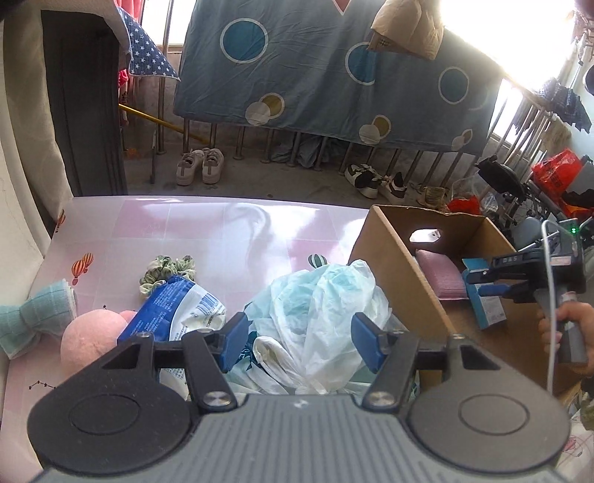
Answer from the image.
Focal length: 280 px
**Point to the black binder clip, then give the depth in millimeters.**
No black binder clip in this image.

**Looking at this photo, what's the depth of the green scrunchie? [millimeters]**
Roughly 330 millimeters.

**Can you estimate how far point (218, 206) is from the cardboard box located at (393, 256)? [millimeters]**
Roughly 309 millimeters.

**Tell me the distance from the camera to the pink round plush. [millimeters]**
Roughly 204 millimeters.

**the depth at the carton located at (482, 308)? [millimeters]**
Roughly 375 millimeters.

